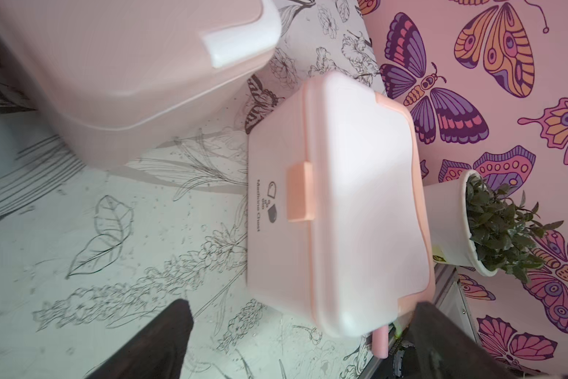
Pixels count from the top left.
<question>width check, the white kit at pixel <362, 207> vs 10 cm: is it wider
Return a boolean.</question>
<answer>true</answer>
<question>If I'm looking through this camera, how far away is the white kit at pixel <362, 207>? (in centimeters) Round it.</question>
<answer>21</answer>
